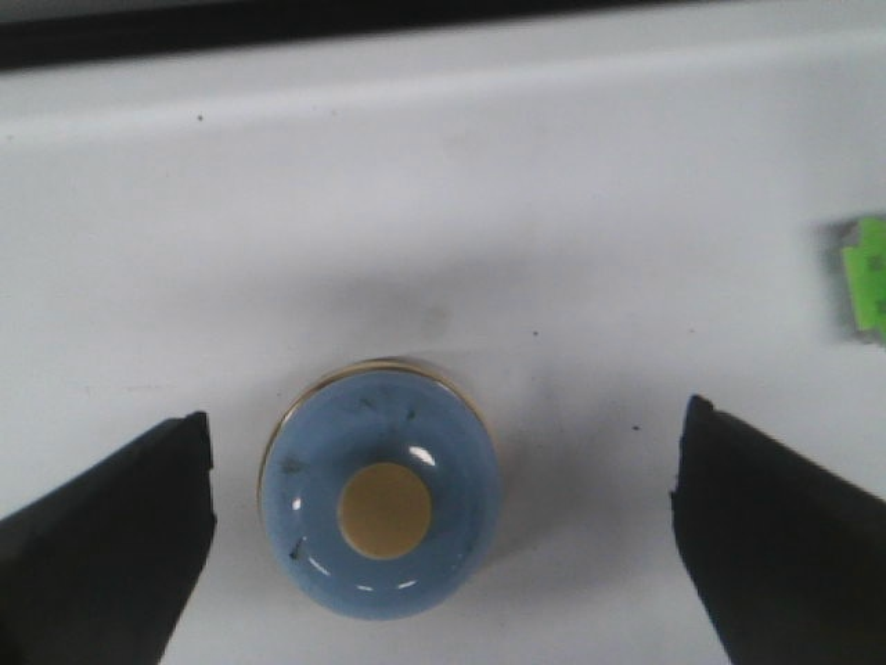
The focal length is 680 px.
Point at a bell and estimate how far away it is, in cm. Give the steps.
Location: (381, 510)
Edge pixels: (263, 515), (496, 464)
Size in the image = √((496 - 263)² + (515 - 464)²) = 239 px
Physical size ≈ 5.5 cm
Depth = focal length × physical size / size in the image = 680 × 5.5 / 239 = 15.6 cm
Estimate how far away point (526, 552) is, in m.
0.19
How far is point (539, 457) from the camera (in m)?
0.20
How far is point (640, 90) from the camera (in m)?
0.21
